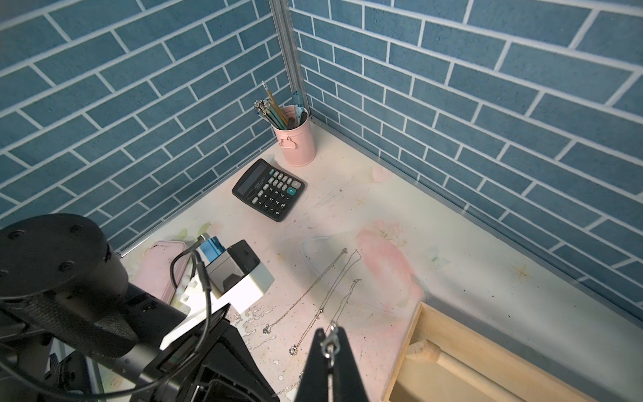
<question>In the camera's frame, what displacement brings the black calculator at (269, 189) to where the pink pen cup at (295, 141) is? Give left/right, up/down and forward/back.</question>
<answer>right 0.069 m, up 0.108 m, back 0.014 m</answer>
<question>Is the gripper opening of 0.2 m wide enough to fit around the black calculator?</question>
<answer>yes</answer>
